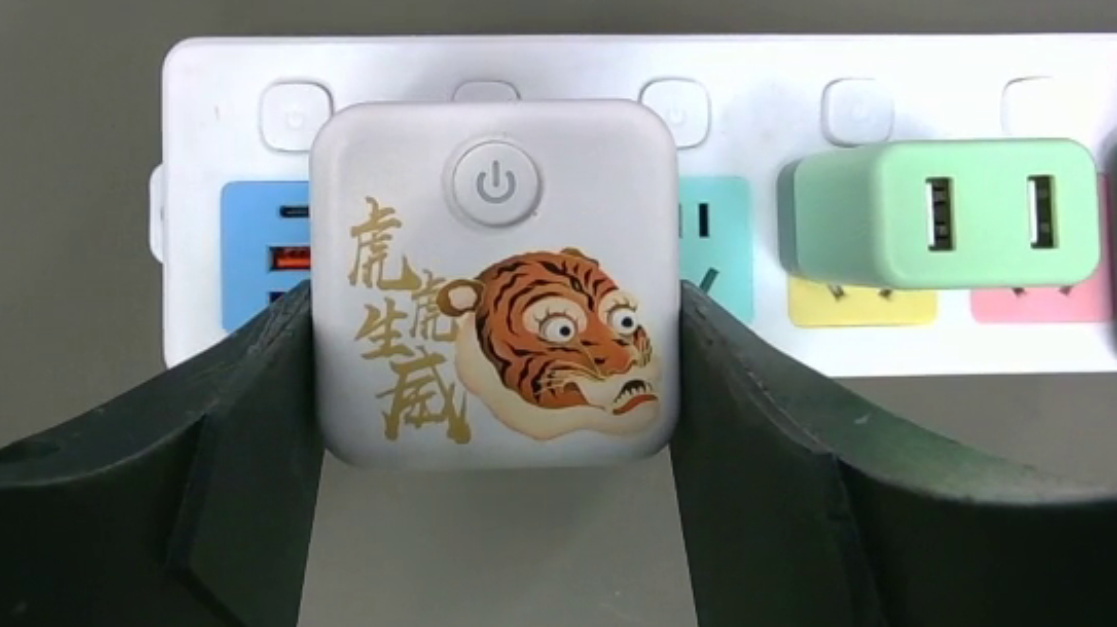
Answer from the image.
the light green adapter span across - 2.6 centimeters.
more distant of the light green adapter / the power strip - The power strip.
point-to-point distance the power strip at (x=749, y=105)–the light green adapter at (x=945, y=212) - 4.4 centimeters.
